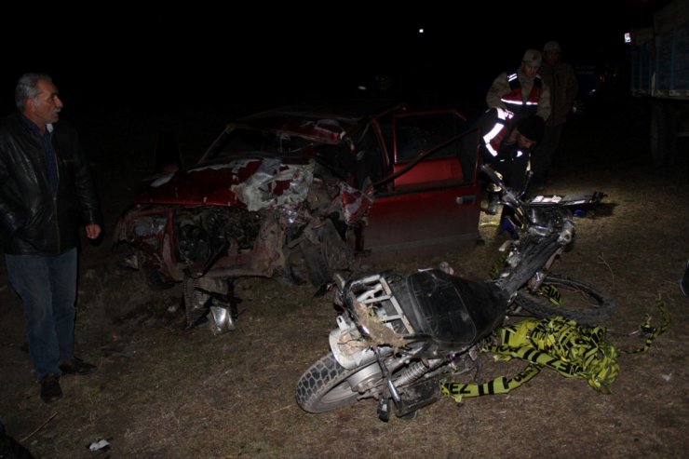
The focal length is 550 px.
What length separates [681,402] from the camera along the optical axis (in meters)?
3.07

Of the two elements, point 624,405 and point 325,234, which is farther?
point 325,234

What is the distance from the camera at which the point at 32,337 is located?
362 centimetres

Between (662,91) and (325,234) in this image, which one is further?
(662,91)

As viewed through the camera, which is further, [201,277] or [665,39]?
[665,39]

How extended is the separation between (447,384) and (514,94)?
3508 mm

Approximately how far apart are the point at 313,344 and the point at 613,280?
101 inches

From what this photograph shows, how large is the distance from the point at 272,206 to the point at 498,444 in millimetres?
2443

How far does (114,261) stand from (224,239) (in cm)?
190

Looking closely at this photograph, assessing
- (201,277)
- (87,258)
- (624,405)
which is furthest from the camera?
(87,258)

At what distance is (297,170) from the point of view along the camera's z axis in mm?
4582

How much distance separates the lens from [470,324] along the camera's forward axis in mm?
2721

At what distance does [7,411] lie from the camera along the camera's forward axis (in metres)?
3.63

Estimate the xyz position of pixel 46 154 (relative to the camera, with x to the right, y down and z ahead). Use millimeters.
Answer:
(-1880, -475, 3445)

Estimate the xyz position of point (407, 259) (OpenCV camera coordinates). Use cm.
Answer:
(60, 28, 522)

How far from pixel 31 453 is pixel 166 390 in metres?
0.87

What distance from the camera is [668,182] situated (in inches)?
282

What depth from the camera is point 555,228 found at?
136 inches

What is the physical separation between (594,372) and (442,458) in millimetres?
1055

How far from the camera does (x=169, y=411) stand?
3453mm

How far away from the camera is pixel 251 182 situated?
14.7ft

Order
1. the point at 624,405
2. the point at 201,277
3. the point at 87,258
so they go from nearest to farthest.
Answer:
the point at 624,405 < the point at 201,277 < the point at 87,258

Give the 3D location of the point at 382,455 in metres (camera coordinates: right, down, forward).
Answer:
(0.20, 1.21, 2.93)
